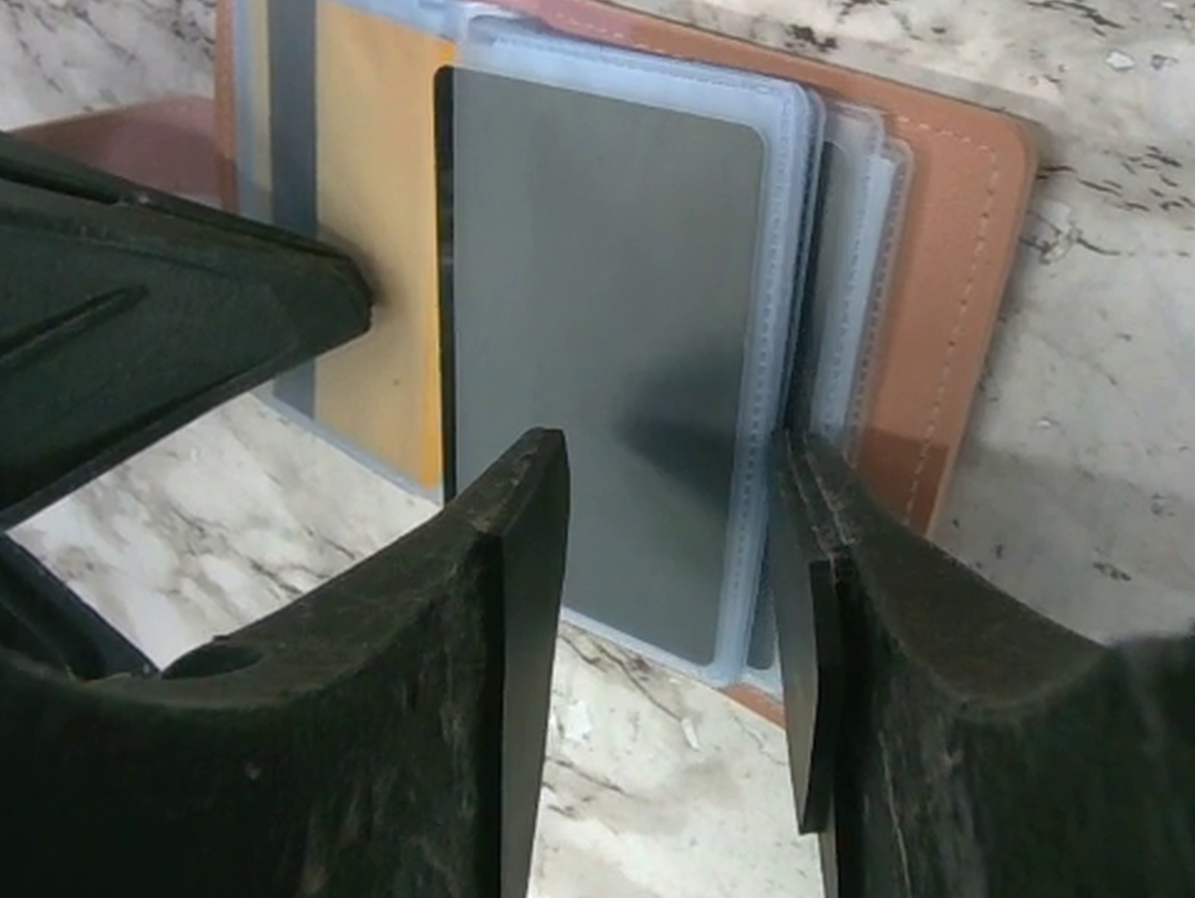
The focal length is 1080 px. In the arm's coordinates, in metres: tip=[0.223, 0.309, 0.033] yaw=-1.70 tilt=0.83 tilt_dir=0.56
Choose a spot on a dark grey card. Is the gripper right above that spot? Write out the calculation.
Dark grey card: at (598, 187)
Going straight down, the gripper lands at: (714, 428)
Gap right in the image ≈ -0.020 m
Gap up in the image ≈ 0.034 m
Image right, in the arm's axes = (cos(yaw), sin(yaw)) = (cos(-1.70), sin(-1.70)) = (-0.129, -0.992)
Image up, in the arm's axes = (-sin(yaw), cos(yaw)) = (0.992, -0.129)
Move = gap right × image right + gap up × image up = -0.020 × (-0.129, -0.992) + 0.034 × (0.992, -0.129) = (0.036, 0.015) m
Target = tip + move = (0.223, 0.309) + (0.036, 0.015) = (0.259, 0.324) m
Length of the move = √(0.036² + 0.015²) = 0.039 m
Lined up (within 0.02 m)? 0.039 ≥ 0.02, so no
